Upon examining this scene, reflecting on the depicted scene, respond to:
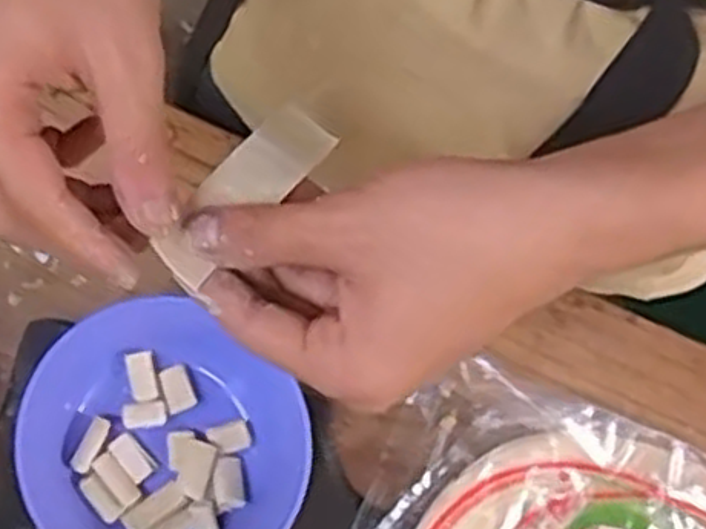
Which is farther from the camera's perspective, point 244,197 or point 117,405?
point 117,405

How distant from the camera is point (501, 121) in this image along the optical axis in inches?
17.21

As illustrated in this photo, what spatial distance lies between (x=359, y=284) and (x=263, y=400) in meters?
0.259

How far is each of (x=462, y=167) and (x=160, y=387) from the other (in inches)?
11.54

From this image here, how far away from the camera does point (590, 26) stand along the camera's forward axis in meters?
0.390

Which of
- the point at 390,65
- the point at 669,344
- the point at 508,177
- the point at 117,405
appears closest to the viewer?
the point at 508,177

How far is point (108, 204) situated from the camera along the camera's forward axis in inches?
13.85

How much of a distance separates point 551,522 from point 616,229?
304mm

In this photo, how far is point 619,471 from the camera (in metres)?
0.575

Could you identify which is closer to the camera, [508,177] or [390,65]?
[508,177]

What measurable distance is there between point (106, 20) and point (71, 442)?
311 millimetres

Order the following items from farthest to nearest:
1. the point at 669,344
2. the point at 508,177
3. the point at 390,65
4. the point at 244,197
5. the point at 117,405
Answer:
1. the point at 669,344
2. the point at 117,405
3. the point at 390,65
4. the point at 244,197
5. the point at 508,177

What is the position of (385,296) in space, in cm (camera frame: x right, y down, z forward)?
(0.9, 1.0, 31.3)

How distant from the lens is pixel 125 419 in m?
0.547

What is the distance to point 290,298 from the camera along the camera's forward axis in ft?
1.173

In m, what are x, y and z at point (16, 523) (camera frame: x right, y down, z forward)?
(-0.183, 0.142, 0.533)

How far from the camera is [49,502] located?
518 millimetres

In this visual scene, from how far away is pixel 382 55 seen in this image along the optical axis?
0.440m

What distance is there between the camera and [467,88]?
0.430 meters

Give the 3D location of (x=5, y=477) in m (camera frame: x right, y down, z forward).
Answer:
(-0.192, 0.118, 0.538)

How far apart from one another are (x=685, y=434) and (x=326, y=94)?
273mm

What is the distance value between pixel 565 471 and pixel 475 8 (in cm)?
28.6

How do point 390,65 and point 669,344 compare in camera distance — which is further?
point 669,344
